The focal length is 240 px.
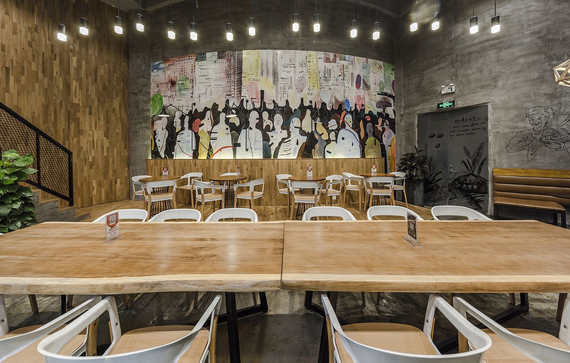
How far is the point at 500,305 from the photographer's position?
6.86 ft

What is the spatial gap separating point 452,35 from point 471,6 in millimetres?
622

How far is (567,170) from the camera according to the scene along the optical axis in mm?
4297

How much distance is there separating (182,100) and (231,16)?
8.91ft

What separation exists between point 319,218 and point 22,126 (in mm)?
6130

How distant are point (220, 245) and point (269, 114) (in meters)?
5.57

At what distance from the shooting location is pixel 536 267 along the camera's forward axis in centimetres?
110

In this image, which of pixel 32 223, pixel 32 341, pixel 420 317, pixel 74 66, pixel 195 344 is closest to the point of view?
pixel 32 341

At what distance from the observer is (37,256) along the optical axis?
4.16 feet

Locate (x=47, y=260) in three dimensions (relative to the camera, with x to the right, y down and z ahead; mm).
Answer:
(-1224, 406, 1224)

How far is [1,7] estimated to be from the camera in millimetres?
4453

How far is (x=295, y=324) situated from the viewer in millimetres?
1902

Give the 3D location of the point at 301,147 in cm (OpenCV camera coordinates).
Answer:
(46, -96, 662)

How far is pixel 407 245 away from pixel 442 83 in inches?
255

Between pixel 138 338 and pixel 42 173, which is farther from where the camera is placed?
pixel 42 173

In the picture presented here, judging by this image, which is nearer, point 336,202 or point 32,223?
point 32,223

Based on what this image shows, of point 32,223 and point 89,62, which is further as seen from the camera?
point 89,62

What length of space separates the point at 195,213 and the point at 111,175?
5.76 meters

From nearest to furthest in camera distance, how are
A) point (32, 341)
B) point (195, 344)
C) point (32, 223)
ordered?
1. point (32, 341)
2. point (195, 344)
3. point (32, 223)

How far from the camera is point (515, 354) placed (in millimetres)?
1028

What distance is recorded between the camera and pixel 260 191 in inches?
226

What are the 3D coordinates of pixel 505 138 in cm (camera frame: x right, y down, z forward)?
(469, -92, 505)

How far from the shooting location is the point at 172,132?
22.0ft
